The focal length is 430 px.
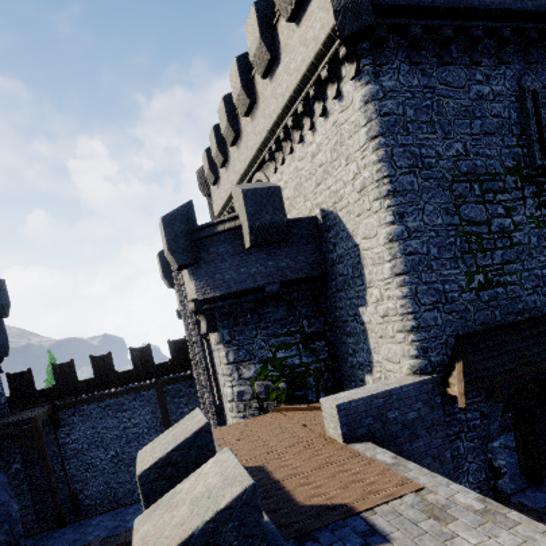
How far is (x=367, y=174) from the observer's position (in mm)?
12148

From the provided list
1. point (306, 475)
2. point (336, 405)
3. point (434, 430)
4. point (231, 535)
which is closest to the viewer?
point (231, 535)

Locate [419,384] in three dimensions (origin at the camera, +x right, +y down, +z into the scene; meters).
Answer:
(3.86, 2.95, 10.79)

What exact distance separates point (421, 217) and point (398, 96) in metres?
3.16

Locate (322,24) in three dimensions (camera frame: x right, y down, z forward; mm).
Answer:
(1388, -6511, 12625)

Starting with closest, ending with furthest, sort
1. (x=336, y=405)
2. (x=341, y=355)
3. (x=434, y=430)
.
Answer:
(x=336, y=405) → (x=434, y=430) → (x=341, y=355)

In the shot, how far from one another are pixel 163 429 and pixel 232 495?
68.7ft

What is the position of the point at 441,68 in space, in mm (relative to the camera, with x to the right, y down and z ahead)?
(4585, -5408, 12369)

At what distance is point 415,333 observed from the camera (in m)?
11.3

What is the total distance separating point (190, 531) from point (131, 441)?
68.9ft

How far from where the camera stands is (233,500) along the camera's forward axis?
12.2ft

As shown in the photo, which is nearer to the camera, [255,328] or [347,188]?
[347,188]

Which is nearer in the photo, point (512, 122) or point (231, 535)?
point (231, 535)

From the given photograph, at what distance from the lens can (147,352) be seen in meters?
24.2

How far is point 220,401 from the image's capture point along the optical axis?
18.0 m

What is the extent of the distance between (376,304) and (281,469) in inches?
223

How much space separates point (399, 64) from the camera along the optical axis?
12.0 meters

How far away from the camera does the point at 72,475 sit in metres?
21.3

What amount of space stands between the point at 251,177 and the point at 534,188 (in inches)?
489

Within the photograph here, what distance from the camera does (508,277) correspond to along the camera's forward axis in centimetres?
1220

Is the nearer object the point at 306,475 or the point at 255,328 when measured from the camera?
the point at 306,475

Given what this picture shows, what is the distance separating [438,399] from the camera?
10897mm

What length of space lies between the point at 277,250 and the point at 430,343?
20.2ft
